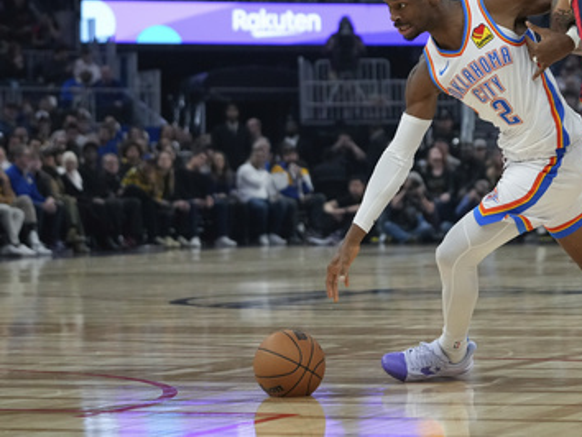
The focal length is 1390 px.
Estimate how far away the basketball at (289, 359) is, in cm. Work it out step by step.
Endpoints: (252, 364), (325, 364)
Physical size ≈ 29.3 cm
Size in the image = 325 − 252 = 73 px
Distance from the camera = focal length × physical size / size in the image = 1390 × 29.3 / 73 = 557.9 cm
